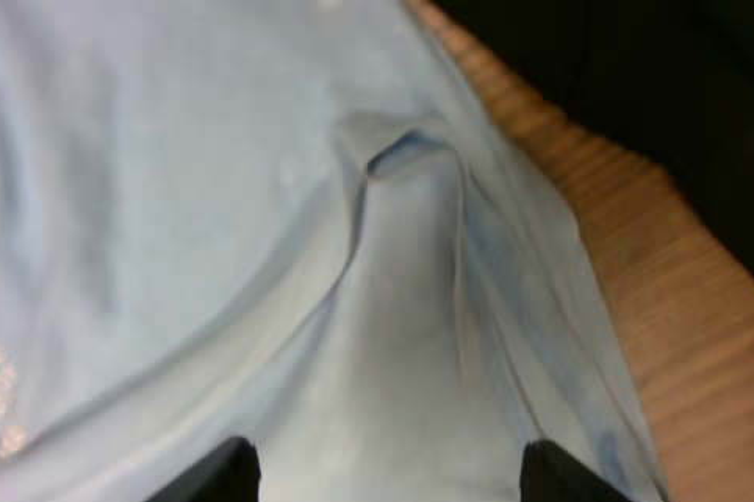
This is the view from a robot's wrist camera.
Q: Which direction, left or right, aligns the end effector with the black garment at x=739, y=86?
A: Right.
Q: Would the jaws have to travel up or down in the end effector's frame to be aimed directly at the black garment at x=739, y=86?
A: Up.
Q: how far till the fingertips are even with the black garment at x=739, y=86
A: About 7.6 centimeters.
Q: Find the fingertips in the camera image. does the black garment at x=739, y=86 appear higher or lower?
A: Higher.
